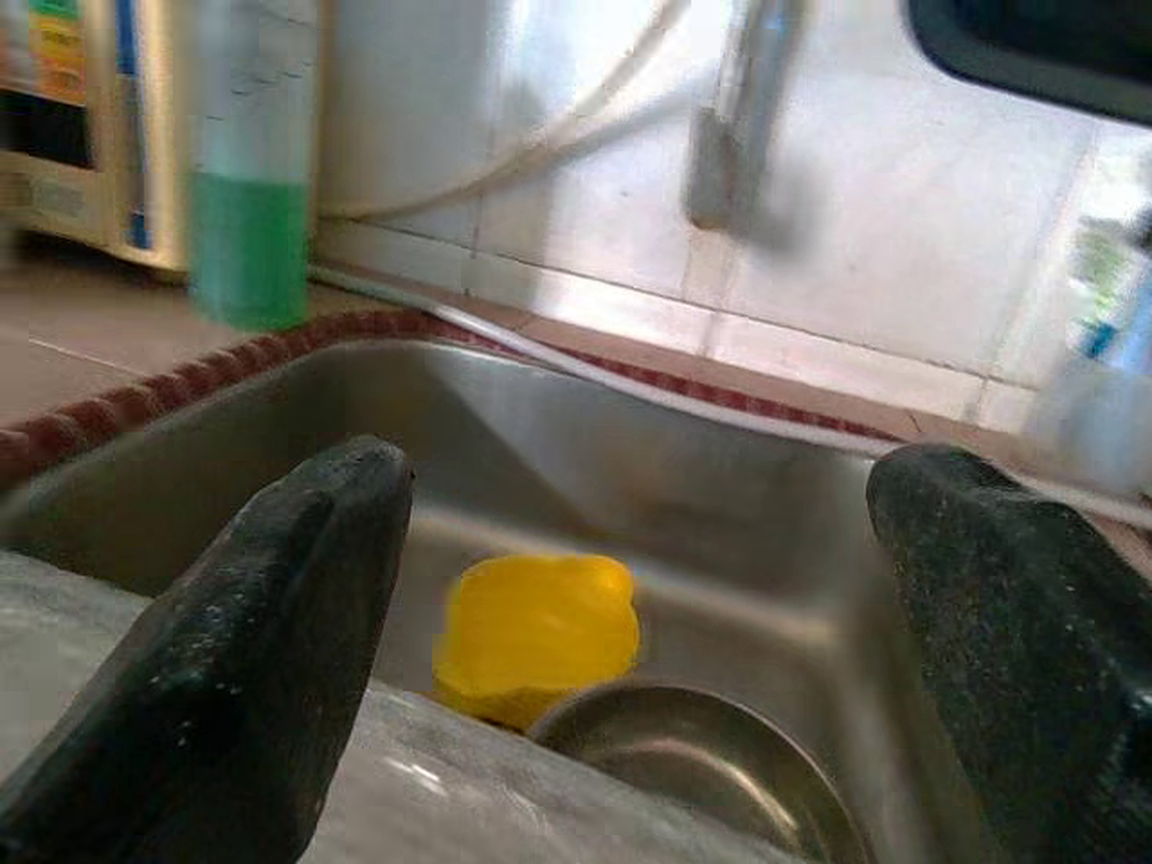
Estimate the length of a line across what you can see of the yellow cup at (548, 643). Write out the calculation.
True size ≈ 10.8 cm
Endpoints: (434, 643), (639, 643)
Size in the image = 639 - 434 = 205 px
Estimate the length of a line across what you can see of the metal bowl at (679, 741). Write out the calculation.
True size ≈ 14.0 cm
Endpoints: (576, 697), (853, 817)
Size in the image = sqrt((853 - 576)^2 + (817 - 697)^2) = 302 px
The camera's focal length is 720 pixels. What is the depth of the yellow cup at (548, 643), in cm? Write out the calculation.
Depth = focal length * true size / size in the image = 720 * 10.8 / 205 = 37.9 cm
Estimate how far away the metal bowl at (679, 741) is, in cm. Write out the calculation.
Depth = focal length * true size / size in the image = 720 * 14.0 / 302 = 33.4 cm
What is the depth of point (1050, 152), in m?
0.442
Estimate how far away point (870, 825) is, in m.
0.357
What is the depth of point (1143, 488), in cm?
40.0
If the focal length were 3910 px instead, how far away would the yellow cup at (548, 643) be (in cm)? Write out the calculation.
Depth = focal length * true size / size in the image = 3910 * 10.8 / 205 = 206.0 cm
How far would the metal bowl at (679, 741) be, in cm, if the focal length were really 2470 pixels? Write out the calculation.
Depth = focal length * true size / size in the image = 2470 * 14.0 / 302 = 114.5 cm
